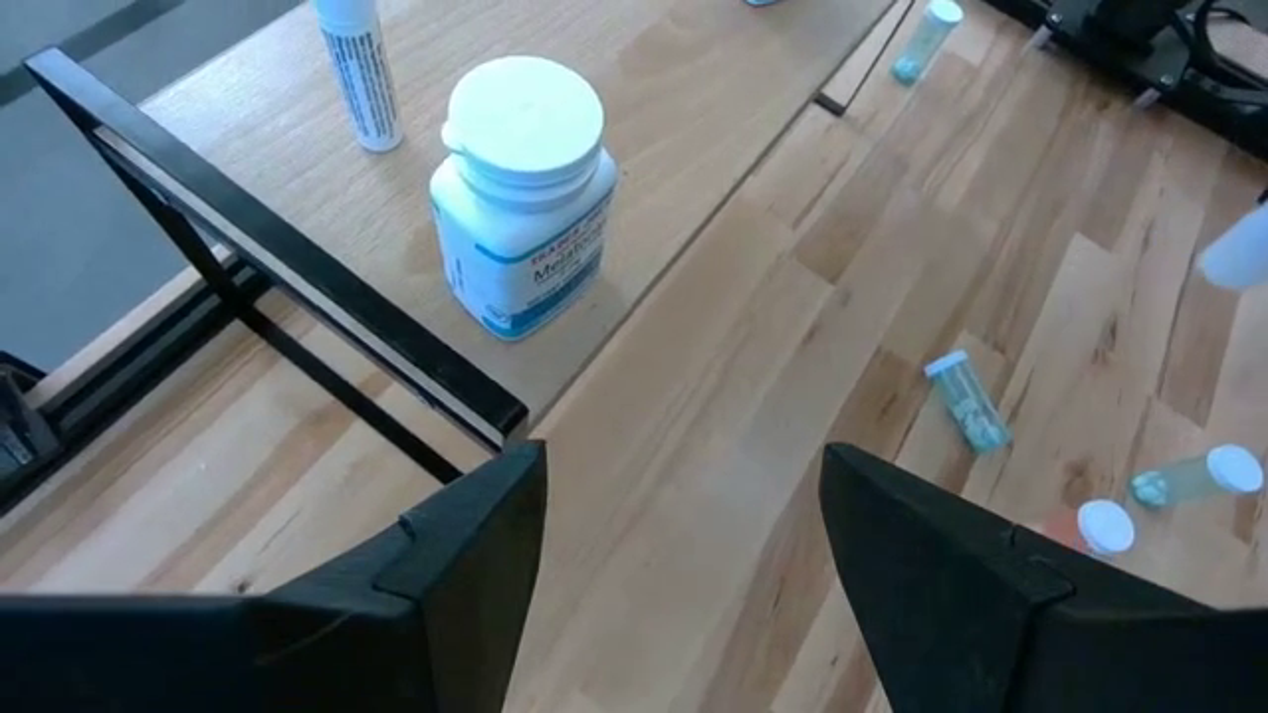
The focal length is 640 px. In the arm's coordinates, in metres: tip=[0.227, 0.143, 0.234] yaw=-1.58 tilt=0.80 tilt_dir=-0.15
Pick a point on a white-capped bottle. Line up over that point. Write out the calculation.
White-capped bottle: pixel (520, 193)
Spot straight below the gripper: (589, 603)
Gap right in the image: about -0.037 m
Gap up in the image: about 0.079 m
Image right, in the arm's axes = (cos(yaw), sin(yaw)) = (cos(-1.58), sin(-1.58)) = (-0.009, -1.000)
Image up, in the arm's axes = (-sin(yaw), cos(yaw)) = (1.000, -0.009)
Move = gap right * image right + gap up * image up = -0.037 * (-0.009, -1.000) + 0.079 * (1.000, -0.009) = (0.079, 0.036) m
New position = tip + move = (0.227, 0.143) + (0.079, 0.036) = (0.306, 0.179) m
Length of the move = sqrt(0.079^2 + 0.036^2) = 0.087 m
Lined up to begin with (within 0.02 m)? 0.087 >= 0.02, so no
